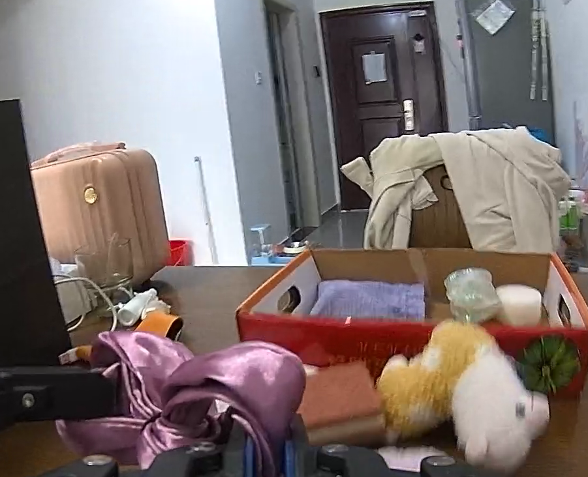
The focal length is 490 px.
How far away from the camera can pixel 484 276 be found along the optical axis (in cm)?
52.7

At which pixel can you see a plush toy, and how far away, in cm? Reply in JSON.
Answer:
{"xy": [461, 385], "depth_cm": 30.2}

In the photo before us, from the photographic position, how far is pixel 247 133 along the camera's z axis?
318.3cm

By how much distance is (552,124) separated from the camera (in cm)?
269.0

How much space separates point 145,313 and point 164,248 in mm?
208

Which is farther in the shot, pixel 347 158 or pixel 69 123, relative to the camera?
pixel 347 158

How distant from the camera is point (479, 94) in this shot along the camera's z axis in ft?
9.309

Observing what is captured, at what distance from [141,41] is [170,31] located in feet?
0.770

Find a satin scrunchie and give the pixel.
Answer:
(199, 388)

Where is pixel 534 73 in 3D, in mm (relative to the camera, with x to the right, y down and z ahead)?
(1489, -1075, 2642)

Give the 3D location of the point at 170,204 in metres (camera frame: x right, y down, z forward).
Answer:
(-0.822, -0.241, 3.192)

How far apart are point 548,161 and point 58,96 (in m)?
3.360

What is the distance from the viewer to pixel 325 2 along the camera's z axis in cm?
453.0

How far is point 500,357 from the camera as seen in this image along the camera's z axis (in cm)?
30.6

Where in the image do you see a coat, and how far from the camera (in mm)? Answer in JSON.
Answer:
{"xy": [493, 193], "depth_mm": 1136}

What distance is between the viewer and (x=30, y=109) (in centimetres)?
338.6

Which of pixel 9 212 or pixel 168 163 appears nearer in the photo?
pixel 9 212

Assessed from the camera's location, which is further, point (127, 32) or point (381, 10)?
point (381, 10)

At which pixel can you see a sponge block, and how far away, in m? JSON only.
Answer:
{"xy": [340, 401], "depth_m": 0.344}

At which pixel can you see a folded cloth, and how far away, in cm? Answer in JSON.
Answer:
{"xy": [369, 298], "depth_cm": 56.2}

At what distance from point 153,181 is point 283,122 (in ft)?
10.716

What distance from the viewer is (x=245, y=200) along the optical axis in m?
3.124

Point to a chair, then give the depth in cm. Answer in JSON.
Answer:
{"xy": [445, 219], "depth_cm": 120.0}
